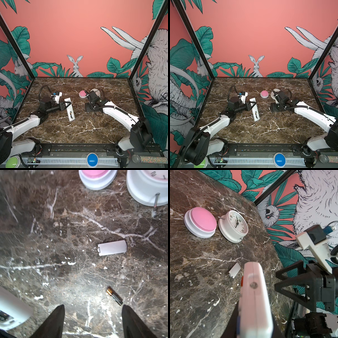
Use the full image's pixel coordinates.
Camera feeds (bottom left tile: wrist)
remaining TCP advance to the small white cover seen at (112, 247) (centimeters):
13.1
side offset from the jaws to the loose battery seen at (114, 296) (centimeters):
right by 5.1
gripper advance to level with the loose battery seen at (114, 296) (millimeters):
87
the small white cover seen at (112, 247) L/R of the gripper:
right
